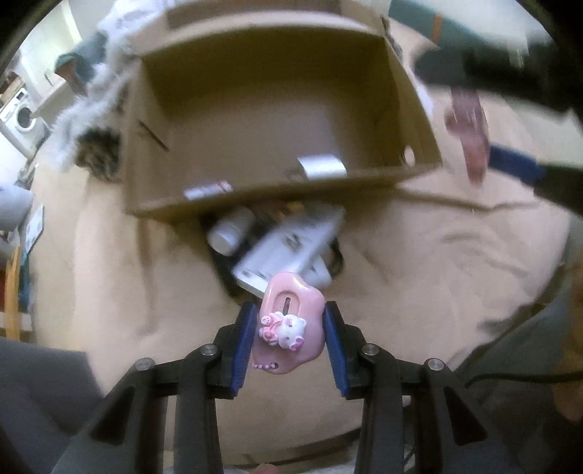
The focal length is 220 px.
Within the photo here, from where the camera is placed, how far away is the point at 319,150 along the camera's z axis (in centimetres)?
24.3

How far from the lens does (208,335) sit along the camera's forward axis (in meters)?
0.189

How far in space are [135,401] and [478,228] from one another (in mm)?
379

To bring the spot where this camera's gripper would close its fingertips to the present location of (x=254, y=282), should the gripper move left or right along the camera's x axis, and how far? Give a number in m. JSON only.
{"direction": "left", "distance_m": 0.025}

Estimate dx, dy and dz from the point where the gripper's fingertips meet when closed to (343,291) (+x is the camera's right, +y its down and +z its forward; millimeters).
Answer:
(53, 7, 78)

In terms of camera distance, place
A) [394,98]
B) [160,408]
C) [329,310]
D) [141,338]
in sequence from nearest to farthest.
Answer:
[160,408]
[329,310]
[141,338]
[394,98]

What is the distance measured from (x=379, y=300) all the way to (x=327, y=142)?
0.187m

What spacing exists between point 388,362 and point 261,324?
0.212 ft

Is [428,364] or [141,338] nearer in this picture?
[428,364]

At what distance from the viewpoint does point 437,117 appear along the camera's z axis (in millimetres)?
307

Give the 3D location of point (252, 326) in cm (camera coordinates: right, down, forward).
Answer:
(-1.8, 3.8, 10.3)

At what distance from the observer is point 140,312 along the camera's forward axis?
192 millimetres

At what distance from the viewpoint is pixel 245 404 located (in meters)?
0.168

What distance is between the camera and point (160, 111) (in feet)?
0.620

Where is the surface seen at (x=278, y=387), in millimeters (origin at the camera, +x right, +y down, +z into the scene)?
(-9, 127, 176)

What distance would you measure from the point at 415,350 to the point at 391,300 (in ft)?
0.202

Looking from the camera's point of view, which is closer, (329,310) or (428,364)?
(428,364)

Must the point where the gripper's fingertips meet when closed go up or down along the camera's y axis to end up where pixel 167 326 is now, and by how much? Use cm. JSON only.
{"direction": "down", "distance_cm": 4.3}

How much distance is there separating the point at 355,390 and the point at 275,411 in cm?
15.2

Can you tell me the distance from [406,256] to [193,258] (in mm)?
225

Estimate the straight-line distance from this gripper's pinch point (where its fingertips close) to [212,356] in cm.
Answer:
6.5

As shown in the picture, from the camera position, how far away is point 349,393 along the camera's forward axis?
62 mm

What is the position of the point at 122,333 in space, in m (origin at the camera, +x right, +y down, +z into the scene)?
(-0.181, 0.093, 0.182)

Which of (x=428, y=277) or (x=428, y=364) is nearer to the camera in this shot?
(x=428, y=364)

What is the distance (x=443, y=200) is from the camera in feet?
0.815

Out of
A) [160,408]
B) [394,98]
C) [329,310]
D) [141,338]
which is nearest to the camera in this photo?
[160,408]

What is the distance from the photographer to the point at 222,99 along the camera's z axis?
0.233 m
